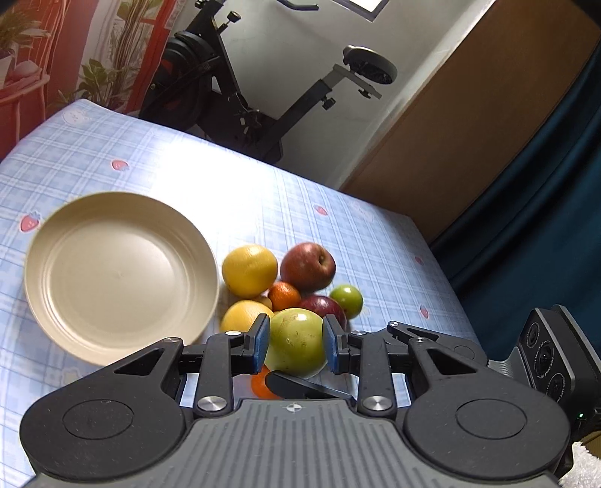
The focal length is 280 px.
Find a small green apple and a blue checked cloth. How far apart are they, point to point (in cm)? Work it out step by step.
Small green apple: pixel (346, 297), depth ≈ 32.9 cm
Blue checked cloth: pixel (150, 169), depth ≈ 34.7 cm
Gap across the image ≈ 31.6 cm
Depth gap = 34.7 − 32.9 = 1.8 cm
Distance = √(gap across the image² + depth gap²) = √(31.6² + 1.8²) = 31.7 cm
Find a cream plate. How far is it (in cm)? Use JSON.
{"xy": [113, 270], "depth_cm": 22.8}
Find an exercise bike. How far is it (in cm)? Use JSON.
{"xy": [237, 95], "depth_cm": 77.7}
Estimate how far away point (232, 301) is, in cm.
28.3
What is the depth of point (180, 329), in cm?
22.7
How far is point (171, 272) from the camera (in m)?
0.264
